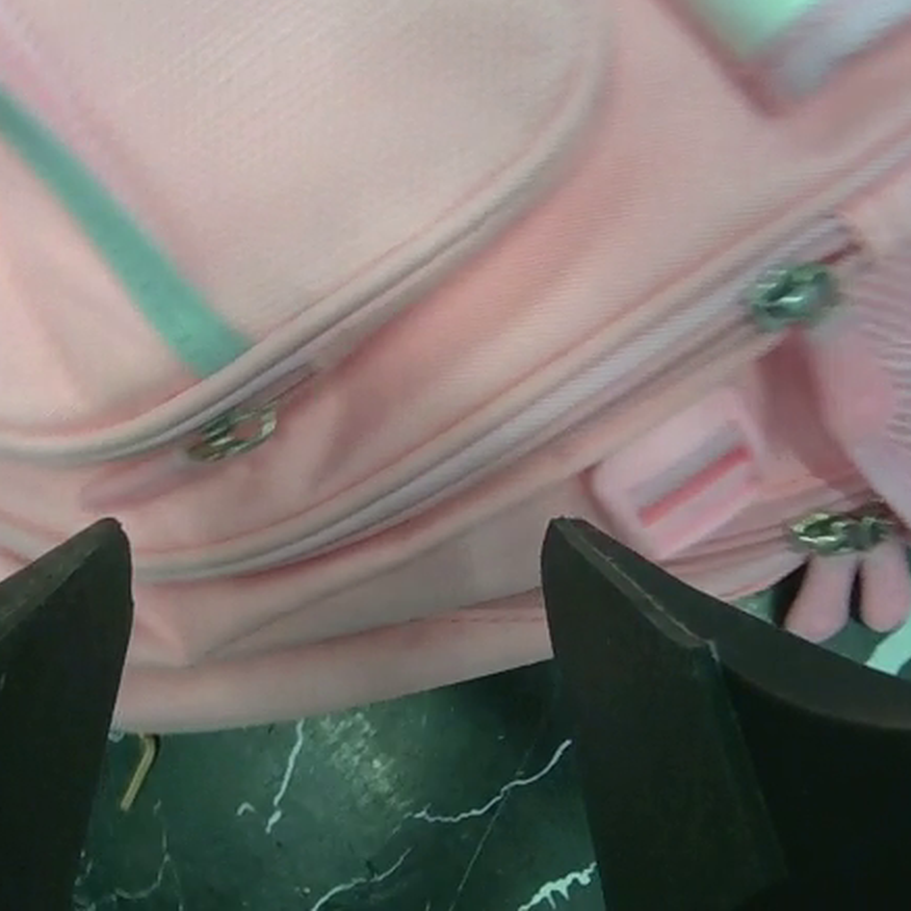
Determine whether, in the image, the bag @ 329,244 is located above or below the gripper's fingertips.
above
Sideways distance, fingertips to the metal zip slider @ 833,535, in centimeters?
11 cm right
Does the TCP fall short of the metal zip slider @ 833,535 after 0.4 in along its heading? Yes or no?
yes
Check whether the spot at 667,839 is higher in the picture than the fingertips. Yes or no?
no
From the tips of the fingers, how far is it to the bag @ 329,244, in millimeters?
49 mm
